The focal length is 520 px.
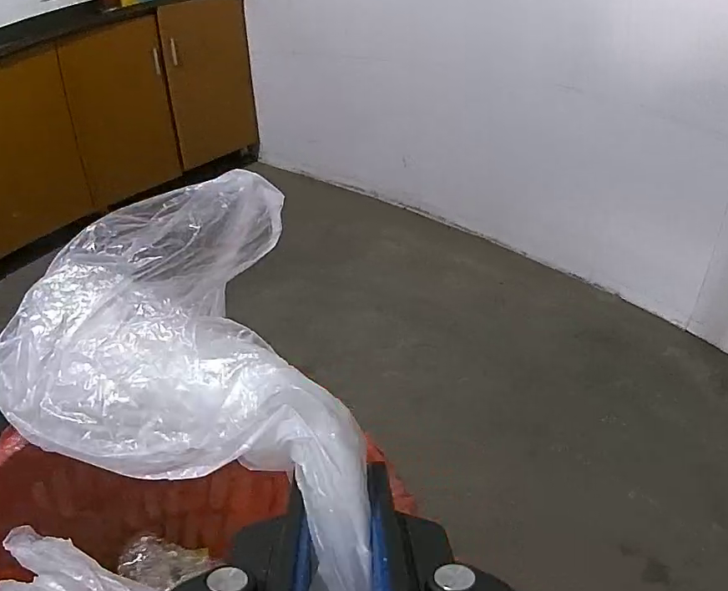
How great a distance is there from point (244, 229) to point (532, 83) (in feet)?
4.037

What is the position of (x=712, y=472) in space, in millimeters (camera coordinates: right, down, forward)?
(671, 315, 773)

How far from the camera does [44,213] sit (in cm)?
152.6

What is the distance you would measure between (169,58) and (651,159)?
1.590 m

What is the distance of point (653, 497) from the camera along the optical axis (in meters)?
0.750

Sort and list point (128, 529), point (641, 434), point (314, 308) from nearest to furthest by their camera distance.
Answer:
point (128, 529), point (641, 434), point (314, 308)

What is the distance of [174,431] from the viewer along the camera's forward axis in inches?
4.17

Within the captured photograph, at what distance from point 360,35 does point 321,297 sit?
85.8 centimetres

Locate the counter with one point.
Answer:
(78, 13)

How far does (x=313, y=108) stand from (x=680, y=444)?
5.132ft

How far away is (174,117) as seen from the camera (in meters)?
1.772

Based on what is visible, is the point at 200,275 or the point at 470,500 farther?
the point at 470,500

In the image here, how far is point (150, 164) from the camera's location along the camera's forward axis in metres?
1.782

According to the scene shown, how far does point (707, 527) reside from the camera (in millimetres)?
681

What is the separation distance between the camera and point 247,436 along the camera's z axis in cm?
10.3

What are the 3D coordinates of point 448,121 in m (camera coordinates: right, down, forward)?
(0.244, -0.504, 1.413)

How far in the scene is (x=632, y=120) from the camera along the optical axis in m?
1.031

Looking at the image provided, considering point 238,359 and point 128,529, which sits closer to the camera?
point 238,359
